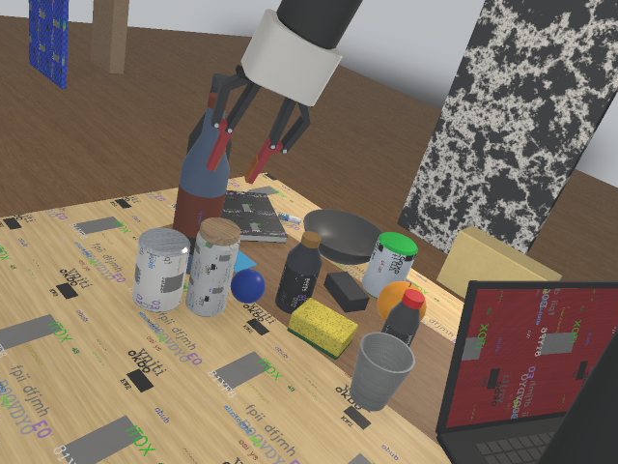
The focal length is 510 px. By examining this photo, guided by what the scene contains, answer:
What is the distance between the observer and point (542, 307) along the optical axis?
70.4cm

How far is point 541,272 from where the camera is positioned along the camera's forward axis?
2041 mm

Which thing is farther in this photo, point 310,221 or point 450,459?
point 310,221

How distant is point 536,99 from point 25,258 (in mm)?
2022

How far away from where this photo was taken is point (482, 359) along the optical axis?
2.245ft

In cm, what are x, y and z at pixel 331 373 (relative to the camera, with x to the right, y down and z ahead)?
(3.3, 20.8, 75.2)

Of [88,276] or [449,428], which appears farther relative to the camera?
[88,276]

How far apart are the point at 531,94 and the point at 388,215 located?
94.1 centimetres

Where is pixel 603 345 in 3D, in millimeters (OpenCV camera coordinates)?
(440, 170, 779)

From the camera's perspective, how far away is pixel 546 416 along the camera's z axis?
0.770m

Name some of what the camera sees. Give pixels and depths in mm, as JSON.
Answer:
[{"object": "bottle", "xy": [299, 273], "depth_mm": 807}, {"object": "cup", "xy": [376, 379], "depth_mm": 671}, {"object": "jar", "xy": [212, 266], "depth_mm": 732}, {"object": "sponge", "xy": [322, 328], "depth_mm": 776}]

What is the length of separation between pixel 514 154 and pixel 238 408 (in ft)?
6.410

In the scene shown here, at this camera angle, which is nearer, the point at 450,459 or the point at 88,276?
the point at 450,459

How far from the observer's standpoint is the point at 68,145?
2.521 meters

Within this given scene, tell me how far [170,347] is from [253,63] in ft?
1.380

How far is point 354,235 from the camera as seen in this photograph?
1104 mm

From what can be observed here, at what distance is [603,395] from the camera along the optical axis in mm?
300

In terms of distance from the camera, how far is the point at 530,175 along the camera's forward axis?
7.282ft
